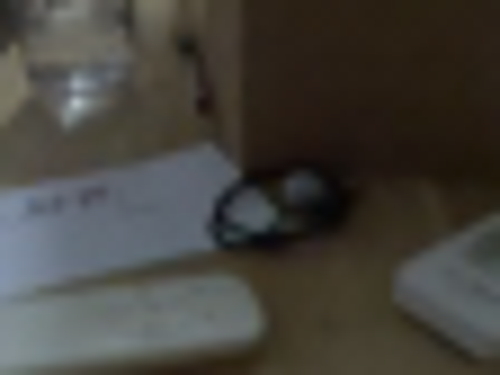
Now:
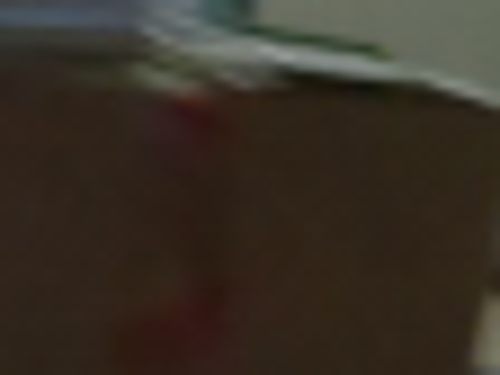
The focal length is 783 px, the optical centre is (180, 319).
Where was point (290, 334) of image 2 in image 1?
out of view
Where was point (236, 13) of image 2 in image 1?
out of view
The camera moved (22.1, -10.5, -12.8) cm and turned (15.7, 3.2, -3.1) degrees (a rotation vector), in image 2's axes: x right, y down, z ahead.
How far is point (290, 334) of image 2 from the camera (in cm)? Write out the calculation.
Match in image 1: out of view, so can't triangulate
Estimated depth ≈ 49.2 cm
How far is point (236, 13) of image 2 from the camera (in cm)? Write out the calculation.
Match in image 1: out of view, so can't triangulate
Estimated depth ≈ 350.5 cm
